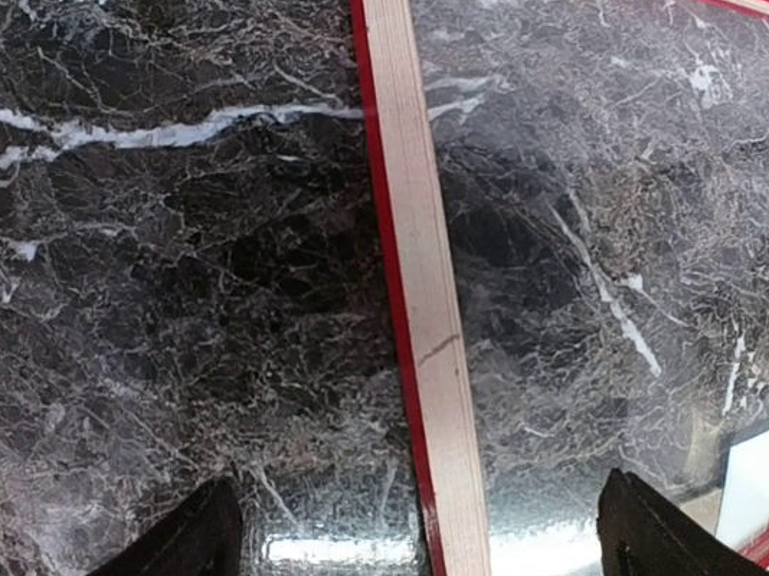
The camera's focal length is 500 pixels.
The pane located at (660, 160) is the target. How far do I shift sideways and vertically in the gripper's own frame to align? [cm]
10.4 cm right and 4.4 cm up.
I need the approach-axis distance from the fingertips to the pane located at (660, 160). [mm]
127 mm.
